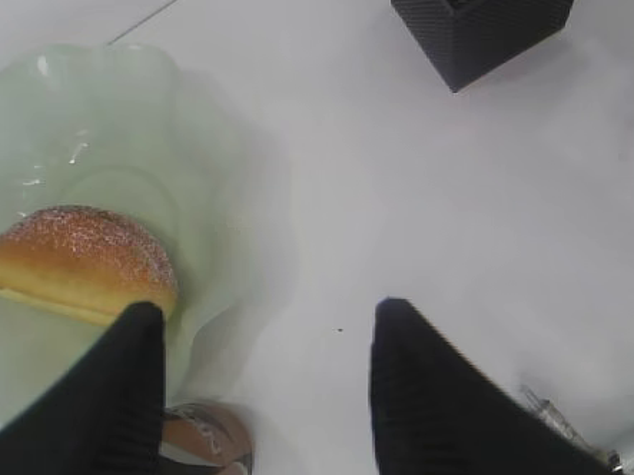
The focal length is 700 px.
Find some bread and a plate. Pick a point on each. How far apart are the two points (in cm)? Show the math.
Bread: at (77, 261), depth ≈ 37.2 cm
Plate: at (103, 128), depth ≈ 44.3 cm
Offset across the image ≈ 7.4 cm
Depth offset = 44.3 - 37.2 = 7.1 cm
Distance = √(offset across the image² + depth offset²) = √(7.4² + 7.1²) = 10.3 cm
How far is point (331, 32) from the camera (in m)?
0.43
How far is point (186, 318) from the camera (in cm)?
37.2
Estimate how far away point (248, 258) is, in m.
0.41
